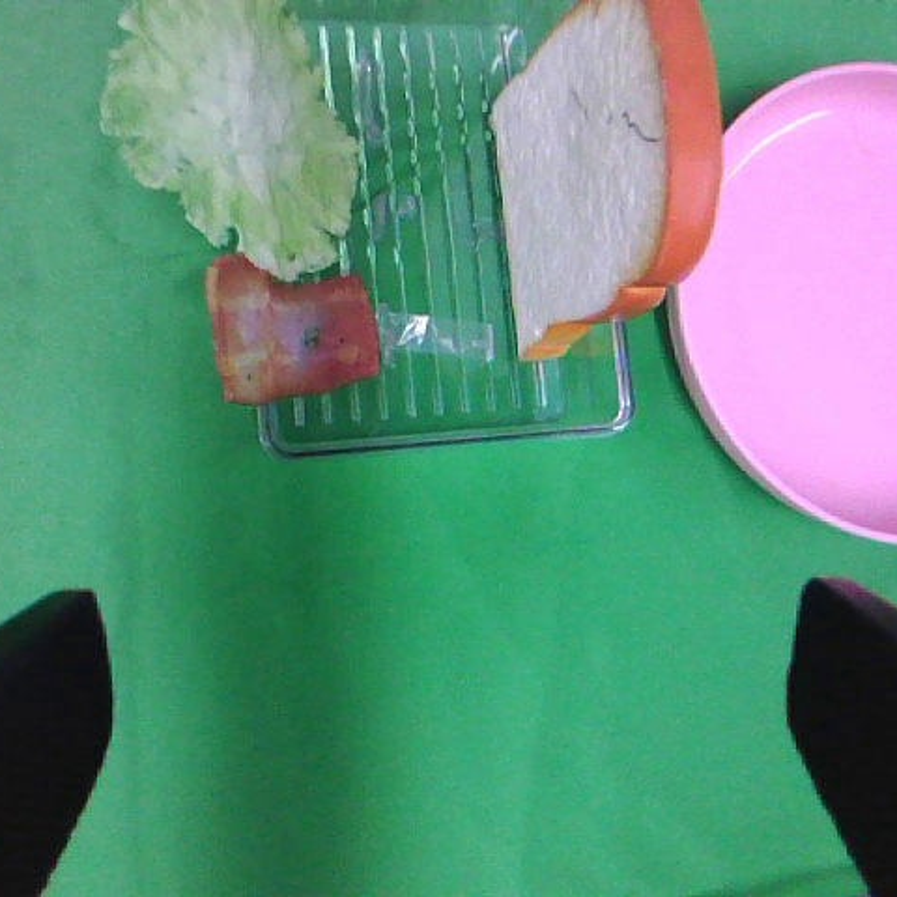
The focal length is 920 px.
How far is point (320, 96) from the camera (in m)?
0.367
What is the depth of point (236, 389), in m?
0.261
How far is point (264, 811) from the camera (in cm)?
33.5
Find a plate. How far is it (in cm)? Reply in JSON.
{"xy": [860, 316], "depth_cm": 41.8}
